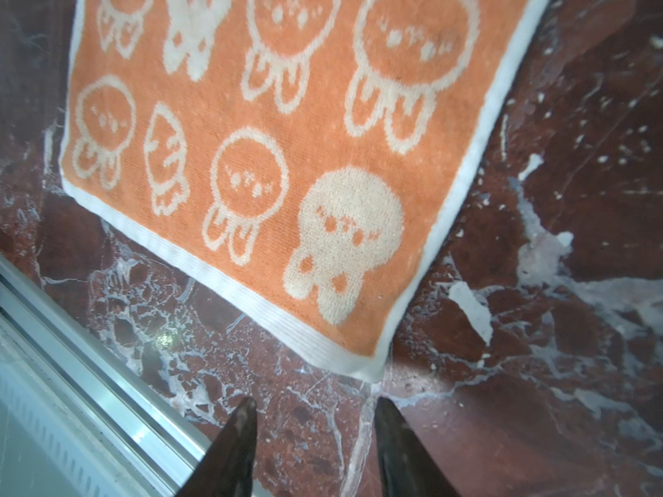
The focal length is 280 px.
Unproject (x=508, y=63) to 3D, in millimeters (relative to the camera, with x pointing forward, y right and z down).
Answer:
(108, 65, -64)

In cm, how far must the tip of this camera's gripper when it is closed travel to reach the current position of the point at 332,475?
9.0

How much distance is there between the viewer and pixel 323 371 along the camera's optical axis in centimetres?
15.2

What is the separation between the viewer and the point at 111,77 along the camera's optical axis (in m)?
0.17

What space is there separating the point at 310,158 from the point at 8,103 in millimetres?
290

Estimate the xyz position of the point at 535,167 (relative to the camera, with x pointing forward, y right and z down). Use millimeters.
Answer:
(116, 80, -30)

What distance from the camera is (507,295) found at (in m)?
0.12

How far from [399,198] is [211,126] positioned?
109 millimetres

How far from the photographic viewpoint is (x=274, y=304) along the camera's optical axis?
0.477 ft

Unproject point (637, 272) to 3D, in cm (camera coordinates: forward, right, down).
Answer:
(11.0, 11.0, 0.8)

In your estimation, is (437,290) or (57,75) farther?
(57,75)

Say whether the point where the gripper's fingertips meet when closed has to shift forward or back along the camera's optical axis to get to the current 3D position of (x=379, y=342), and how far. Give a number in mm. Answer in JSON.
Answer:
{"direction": "forward", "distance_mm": 39}

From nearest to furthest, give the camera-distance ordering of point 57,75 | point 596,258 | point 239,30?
1. point 596,258
2. point 239,30
3. point 57,75

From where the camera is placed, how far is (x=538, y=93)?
114mm

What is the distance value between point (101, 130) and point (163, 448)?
21.3cm

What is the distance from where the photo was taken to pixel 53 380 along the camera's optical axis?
232 millimetres

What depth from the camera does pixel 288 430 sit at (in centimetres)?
16.1

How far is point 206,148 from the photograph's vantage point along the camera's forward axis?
15.5 cm

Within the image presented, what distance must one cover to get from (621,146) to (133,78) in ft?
0.80

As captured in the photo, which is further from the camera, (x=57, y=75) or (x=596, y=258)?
(x=57, y=75)

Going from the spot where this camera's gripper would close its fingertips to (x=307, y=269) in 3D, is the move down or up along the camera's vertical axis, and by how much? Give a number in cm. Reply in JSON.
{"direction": "up", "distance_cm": 4.1}

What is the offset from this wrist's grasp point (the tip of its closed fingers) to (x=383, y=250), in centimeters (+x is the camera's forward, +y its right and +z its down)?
(3.7, 3.1, -5.0)

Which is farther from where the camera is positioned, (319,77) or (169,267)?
(169,267)

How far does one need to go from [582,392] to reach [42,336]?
1.234ft

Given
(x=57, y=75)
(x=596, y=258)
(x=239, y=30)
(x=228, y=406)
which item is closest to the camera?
(x=596, y=258)

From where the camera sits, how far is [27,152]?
0.719 ft

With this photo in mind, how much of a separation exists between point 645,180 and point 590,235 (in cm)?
2.3
